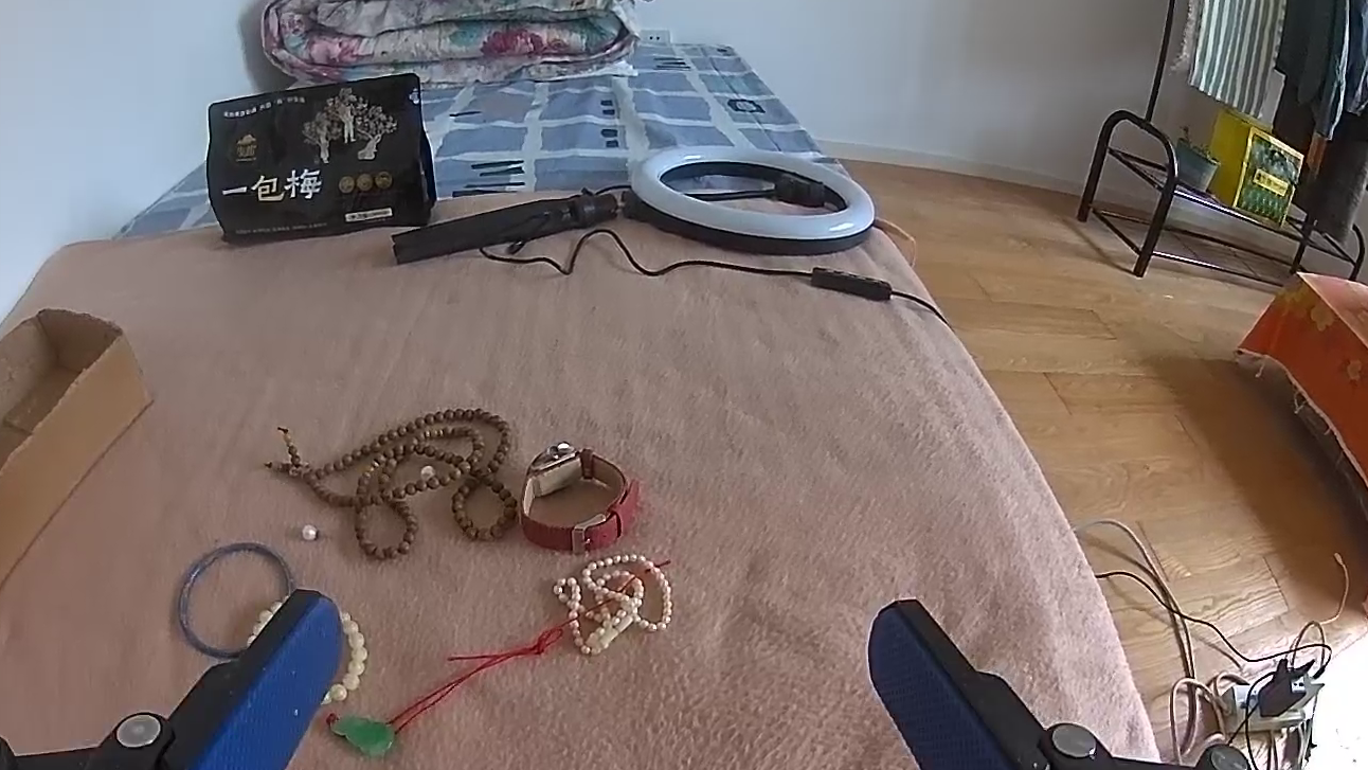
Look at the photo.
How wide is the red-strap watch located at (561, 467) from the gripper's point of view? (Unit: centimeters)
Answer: 6.2cm.
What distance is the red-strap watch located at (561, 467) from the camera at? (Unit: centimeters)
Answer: 34.8cm.
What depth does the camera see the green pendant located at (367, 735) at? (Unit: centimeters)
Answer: 24.5cm.
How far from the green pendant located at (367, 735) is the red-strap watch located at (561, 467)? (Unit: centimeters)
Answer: 17.1cm.
